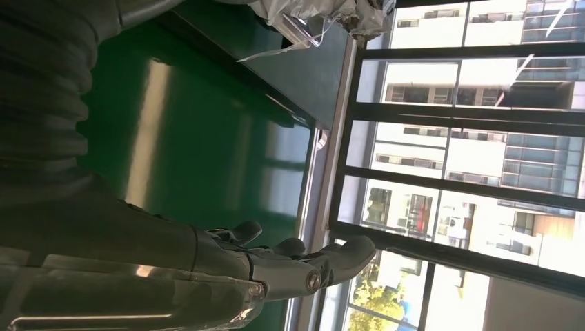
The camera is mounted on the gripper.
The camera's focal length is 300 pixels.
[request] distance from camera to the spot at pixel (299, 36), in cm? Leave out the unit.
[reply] 35.5
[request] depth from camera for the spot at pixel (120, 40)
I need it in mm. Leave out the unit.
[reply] 286
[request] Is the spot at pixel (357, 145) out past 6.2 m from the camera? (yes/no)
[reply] no
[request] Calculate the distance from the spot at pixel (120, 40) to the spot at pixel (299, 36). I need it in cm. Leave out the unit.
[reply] 19.2
